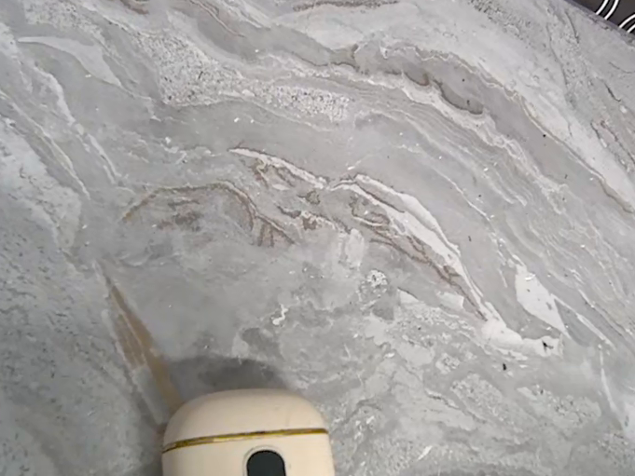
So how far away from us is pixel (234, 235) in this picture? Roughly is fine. approx. 24 cm
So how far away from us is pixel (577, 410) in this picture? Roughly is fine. approx. 28 cm
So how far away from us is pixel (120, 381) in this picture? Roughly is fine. approx. 20 cm
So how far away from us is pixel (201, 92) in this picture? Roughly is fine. approx. 26 cm
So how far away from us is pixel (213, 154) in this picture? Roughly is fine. approx. 25 cm
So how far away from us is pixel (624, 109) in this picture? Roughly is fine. approx. 41 cm
